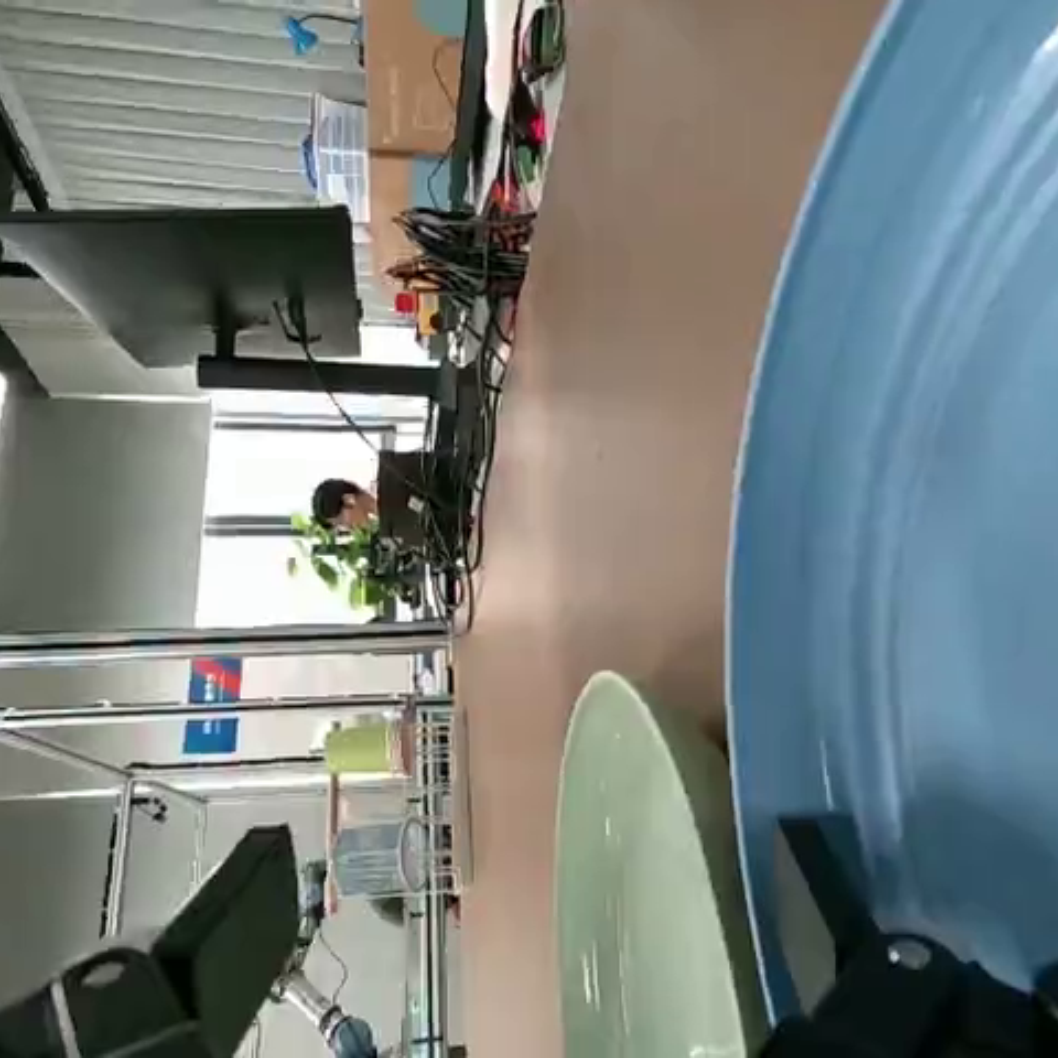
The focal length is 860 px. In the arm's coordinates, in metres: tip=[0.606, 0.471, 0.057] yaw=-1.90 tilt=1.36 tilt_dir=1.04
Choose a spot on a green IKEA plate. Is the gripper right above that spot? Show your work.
Green IKEA plate: at (660, 981)
Where the gripper would land: (852, 810)
Gap right in the picture ~ -0.113 m
Gap up in the picture ~ -0.081 m
Picture right, in the arm's axes = (cos(yaw), sin(yaw)) = (cos(-1.90), sin(-1.90)) = (-0.323, -0.946)
Picture up, in the arm's axes = (-sin(yaw), cos(yaw)) = (0.946, -0.323)
Move = gap right * picture right + gap up * picture up = -0.113 * (-0.323, -0.946) + (-0.081) * (0.946, -0.323) = (-0.040, 0.133) m
New position = tip + move = (0.606, 0.471) + (-0.040, 0.133) = (0.566, 0.604) m
Distance to move = sqrt((-0.040)**2 + 0.133**2) = 0.139 m
Lined up (within 0.02 m)? 0.139 >= 0.02, so no
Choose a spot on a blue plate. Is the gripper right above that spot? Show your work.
Blue plate: at (1012, 552)
Where the gripper would land: (852, 810)
Gap right in the picture ~ 0.050 m
Gap up in the picture ~ 0.048 m
Picture right, in the arm's axes = (cos(yaw), sin(yaw)) = (cos(-1.90), sin(-1.90)) = (-0.323, -0.946)
Picture up, in the arm's axes = (-sin(yaw), cos(yaw)) = (0.946, -0.323)
Move = gap right * picture right + gap up * picture up = 0.050 * (-0.323, -0.946) + 0.048 * (0.946, -0.323) = (0.029, -0.063) m
New position = tip + move = (0.606, 0.471) + (0.029, -0.063) = (0.635, 0.408) m
Distance to move = sqrt(0.029**2 + (-0.063)**2) = 0.069 m
Lined up (within 0.02 m)? 0.069 >= 0.02, so no
